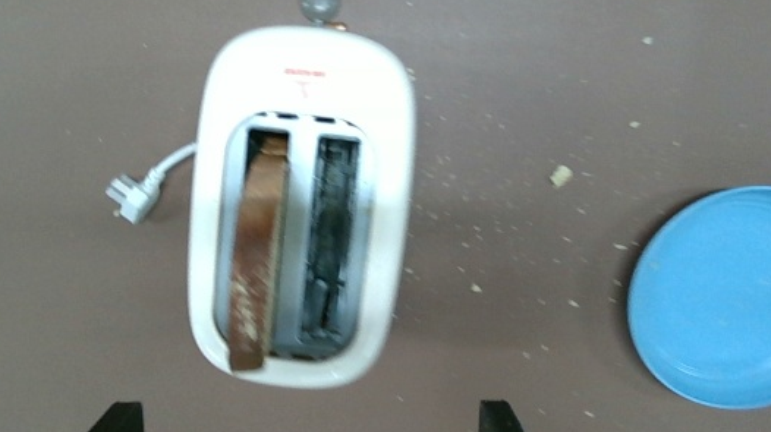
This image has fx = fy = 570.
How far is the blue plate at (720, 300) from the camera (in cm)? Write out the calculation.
Physical span ≈ 19.0 cm
Edge pixels: (721, 192), (721, 406)
Span in the image = 406 - 192 = 214 px
Distance = focal length · physical span / span in the image = 570 · 19.0 / 214 = 50.6 cm
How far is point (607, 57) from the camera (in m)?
0.468
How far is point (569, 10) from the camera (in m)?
0.463
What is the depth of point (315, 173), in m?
0.337
